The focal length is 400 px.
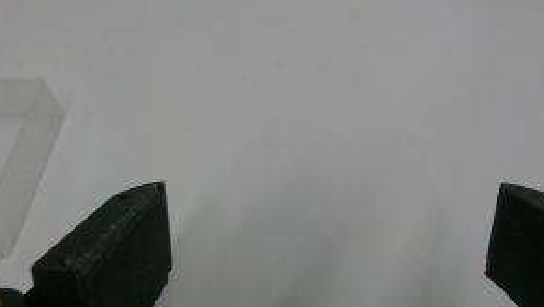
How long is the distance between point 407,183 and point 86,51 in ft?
0.607

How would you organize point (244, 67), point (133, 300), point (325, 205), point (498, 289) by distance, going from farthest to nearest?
point (244, 67)
point (325, 205)
point (498, 289)
point (133, 300)

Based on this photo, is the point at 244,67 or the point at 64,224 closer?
the point at 64,224

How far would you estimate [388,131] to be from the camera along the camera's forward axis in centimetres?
18.2

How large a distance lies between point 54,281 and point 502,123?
18.6 cm

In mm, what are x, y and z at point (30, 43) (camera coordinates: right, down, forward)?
(-136, -62, 238)

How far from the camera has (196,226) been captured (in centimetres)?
15.5

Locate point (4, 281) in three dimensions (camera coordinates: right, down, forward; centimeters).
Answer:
(-9.4, 4.6, 14.4)

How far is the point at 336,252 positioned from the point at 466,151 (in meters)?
0.077

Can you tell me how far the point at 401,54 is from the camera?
0.217 metres

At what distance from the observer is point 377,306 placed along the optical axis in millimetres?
131

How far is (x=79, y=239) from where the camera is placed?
2.84 inches

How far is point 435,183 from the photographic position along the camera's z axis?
162 mm

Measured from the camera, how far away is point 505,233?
89mm

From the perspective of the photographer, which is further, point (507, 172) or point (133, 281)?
point (507, 172)

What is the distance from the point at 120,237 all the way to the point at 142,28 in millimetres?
196

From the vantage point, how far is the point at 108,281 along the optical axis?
0.229 feet

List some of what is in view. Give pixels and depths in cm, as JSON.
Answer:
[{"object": "case", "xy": [12, 172], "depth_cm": 16.6}]
